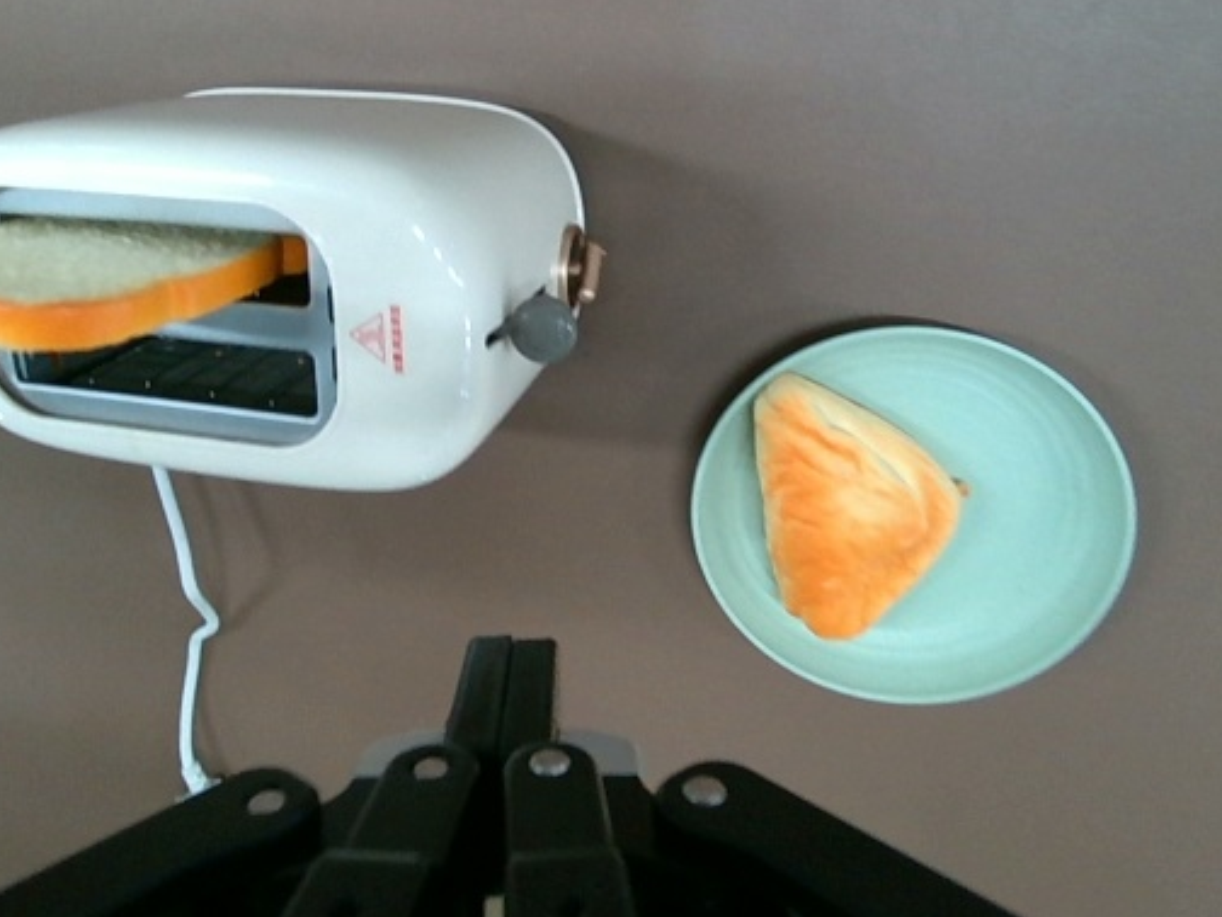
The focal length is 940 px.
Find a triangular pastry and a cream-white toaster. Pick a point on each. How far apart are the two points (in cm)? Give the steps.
Triangular pastry: at (842, 505), depth ≈ 41.8 cm
Cream-white toaster: at (413, 200), depth ≈ 30.5 cm
Difference across the image ≈ 20.9 cm
Depth difference = 41.8 - 30.5 = 11.3 cm
Distance = √(difference across the image² + depth difference²) = √(20.9² + 11.3²) = 23.8 cm
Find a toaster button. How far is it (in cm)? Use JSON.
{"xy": [541, 326], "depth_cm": 32.6}
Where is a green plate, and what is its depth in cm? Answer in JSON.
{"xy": [1058, 542], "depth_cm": 44.3}
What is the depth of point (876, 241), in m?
0.427
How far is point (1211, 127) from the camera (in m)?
0.383
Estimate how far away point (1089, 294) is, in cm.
41.4
